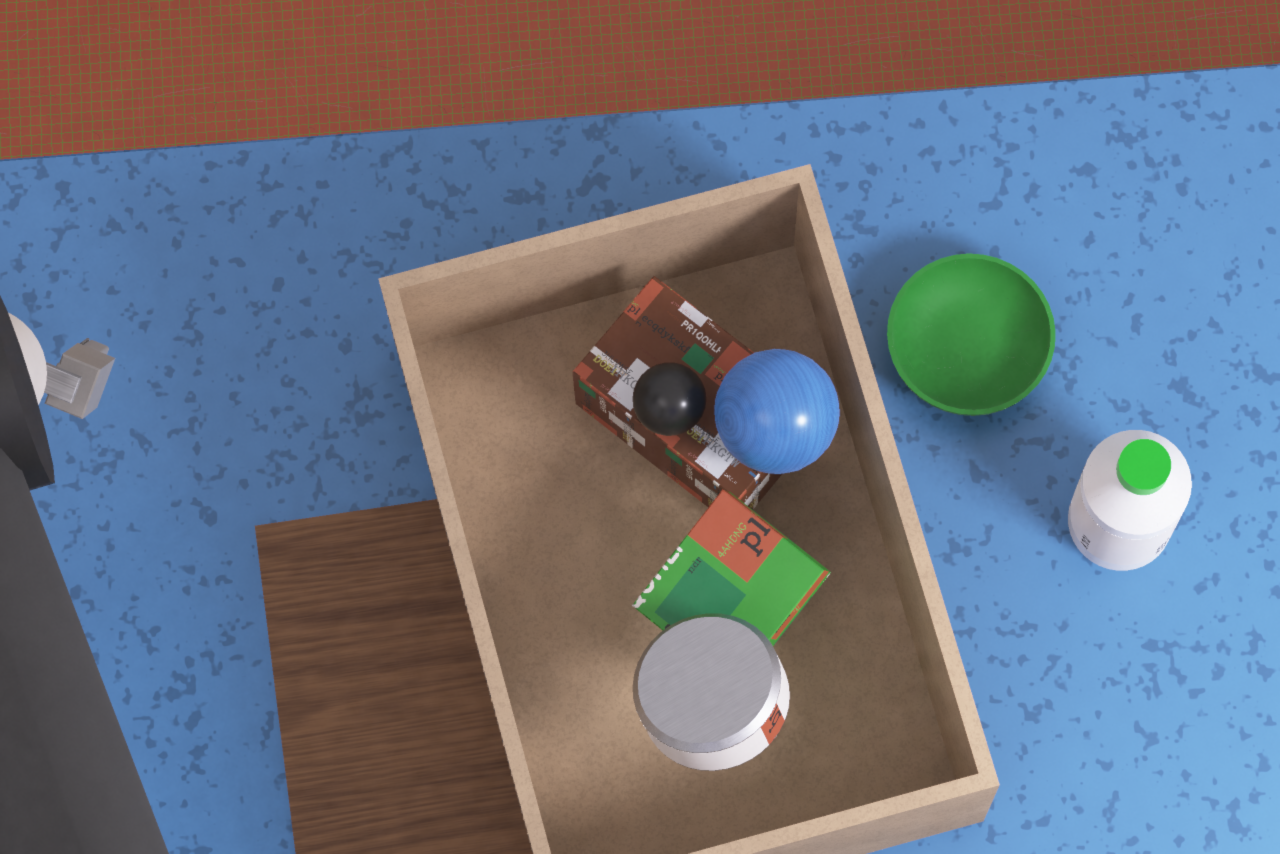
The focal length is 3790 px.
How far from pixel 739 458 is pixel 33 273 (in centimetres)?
47.0

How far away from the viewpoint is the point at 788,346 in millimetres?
2303

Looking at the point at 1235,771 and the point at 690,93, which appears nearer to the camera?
the point at 1235,771

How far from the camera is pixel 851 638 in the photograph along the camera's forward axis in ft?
7.396

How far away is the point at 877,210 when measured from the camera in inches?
91.78

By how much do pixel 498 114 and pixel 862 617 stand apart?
3.301 ft

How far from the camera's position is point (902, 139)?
234.3 centimetres

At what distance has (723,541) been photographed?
217.6 centimetres

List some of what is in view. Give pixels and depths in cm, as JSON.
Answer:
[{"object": "can", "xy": [711, 692], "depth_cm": 211.9}, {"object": "bowl", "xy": [971, 334], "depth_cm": 230.5}]

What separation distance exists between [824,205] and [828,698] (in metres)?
0.310

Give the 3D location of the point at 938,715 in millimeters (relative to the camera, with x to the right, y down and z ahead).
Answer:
(175, 169, 2227)

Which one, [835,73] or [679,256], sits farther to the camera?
[835,73]

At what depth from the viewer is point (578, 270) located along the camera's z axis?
2.251 meters

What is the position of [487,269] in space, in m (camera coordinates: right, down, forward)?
(-0.089, -0.091, 2.203)

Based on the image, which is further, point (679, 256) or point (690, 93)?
point (690, 93)

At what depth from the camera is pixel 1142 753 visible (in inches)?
88.14

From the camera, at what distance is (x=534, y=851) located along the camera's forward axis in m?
2.105

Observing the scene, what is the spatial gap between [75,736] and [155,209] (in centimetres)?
66.8
